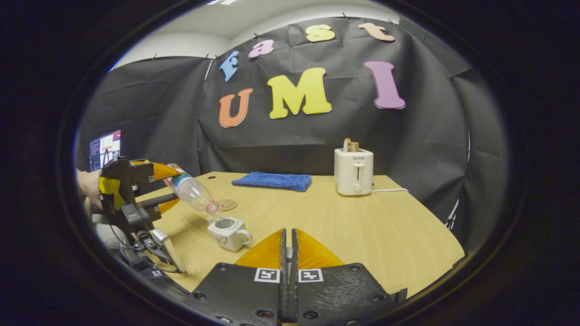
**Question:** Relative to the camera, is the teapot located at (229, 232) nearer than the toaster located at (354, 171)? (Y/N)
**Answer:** Y

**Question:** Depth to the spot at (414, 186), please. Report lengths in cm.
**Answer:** Looks like 50.8cm.

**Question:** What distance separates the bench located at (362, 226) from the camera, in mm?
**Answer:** 279mm.

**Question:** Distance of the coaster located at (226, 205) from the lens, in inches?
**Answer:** The coaster located at (226, 205) sits about 16.8in away.

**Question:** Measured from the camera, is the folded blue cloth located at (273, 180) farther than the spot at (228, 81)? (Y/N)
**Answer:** N

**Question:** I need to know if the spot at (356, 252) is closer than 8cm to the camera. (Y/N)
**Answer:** N

